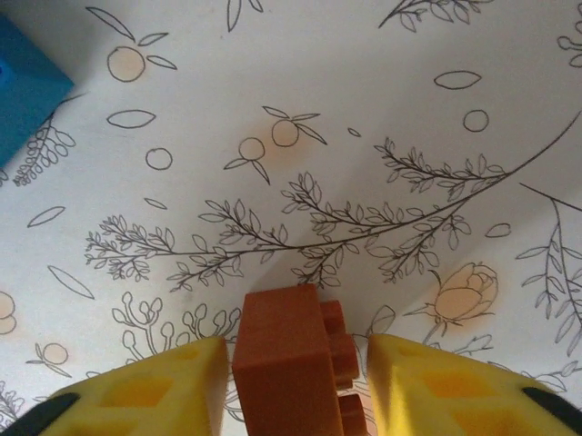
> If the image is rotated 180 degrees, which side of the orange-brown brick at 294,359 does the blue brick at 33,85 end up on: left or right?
right
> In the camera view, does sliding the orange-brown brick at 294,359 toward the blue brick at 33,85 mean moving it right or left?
left
